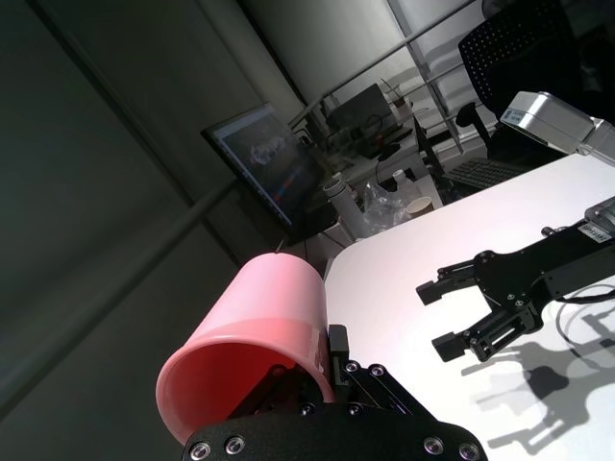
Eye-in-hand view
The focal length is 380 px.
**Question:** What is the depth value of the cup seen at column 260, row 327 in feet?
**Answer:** It's 0.4 feet away.

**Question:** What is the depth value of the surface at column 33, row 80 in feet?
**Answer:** It's 3.4 feet away.

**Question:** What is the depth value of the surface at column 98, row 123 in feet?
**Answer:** It's 3.9 feet away.

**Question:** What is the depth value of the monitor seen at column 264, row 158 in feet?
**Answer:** It's 3.9 feet away.

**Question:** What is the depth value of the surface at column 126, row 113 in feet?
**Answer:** It's 4.2 feet away.

